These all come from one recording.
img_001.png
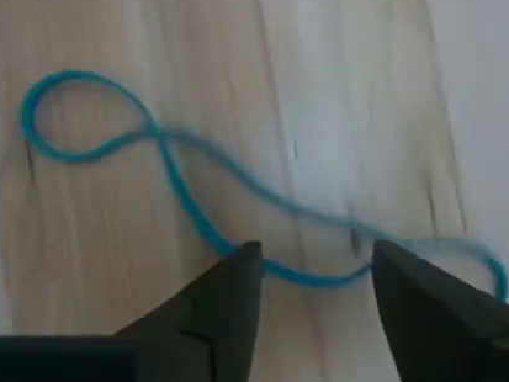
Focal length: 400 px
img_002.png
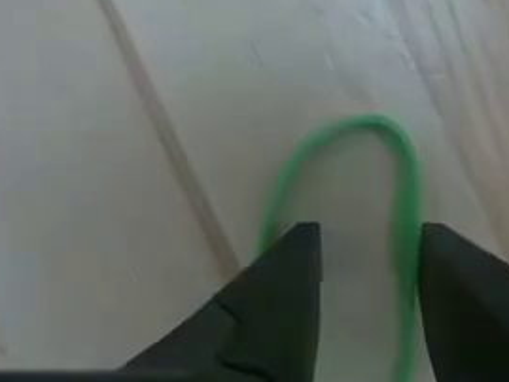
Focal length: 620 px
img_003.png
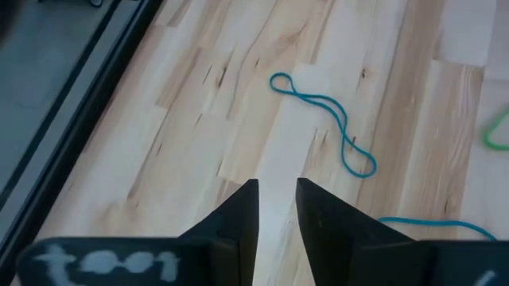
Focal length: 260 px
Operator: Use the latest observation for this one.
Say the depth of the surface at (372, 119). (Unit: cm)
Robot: 24.8
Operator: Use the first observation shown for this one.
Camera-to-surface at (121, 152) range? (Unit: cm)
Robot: 10.9
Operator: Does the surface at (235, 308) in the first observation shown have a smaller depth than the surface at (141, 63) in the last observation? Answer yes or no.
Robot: Yes
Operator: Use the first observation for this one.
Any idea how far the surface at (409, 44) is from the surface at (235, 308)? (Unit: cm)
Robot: 9.6
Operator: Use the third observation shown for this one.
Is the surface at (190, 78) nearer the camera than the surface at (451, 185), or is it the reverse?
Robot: surface at (451, 185)
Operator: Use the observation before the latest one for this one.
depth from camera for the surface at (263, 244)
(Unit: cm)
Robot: 10.4
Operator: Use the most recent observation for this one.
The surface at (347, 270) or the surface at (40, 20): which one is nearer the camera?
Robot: surface at (347, 270)
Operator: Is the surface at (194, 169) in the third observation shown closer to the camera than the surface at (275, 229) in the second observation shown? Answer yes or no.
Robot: No
